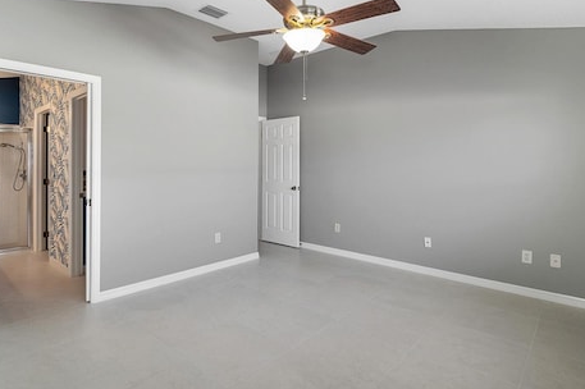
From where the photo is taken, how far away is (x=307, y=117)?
17.7ft

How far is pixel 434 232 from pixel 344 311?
5.66 feet

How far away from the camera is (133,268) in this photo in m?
3.54

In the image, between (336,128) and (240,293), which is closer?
(240,293)

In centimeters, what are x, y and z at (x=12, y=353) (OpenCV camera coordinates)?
(-188, 107, 236)

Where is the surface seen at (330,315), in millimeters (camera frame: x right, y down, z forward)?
(308, 1017, 3229)

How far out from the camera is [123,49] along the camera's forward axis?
330cm

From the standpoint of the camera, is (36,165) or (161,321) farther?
(36,165)

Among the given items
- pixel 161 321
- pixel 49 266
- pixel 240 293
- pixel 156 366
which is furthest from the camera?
pixel 49 266

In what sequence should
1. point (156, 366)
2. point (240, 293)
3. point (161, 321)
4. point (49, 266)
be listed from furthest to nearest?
point (49, 266) → point (240, 293) → point (161, 321) → point (156, 366)

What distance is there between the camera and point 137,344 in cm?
257

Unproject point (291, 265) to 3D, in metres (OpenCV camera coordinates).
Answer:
(-0.04, 0.88, 4.68)

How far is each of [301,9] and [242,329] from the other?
2318mm

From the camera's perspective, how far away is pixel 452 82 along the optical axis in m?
4.19

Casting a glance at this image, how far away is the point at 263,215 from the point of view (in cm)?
598

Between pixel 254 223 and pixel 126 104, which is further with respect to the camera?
pixel 254 223

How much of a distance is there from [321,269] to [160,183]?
216cm

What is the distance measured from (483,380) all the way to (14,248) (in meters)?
5.85

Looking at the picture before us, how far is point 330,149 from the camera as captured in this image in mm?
5191

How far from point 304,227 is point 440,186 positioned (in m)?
2.03

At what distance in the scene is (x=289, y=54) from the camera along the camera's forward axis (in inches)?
108

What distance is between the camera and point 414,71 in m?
4.41

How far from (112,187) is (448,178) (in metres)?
3.59
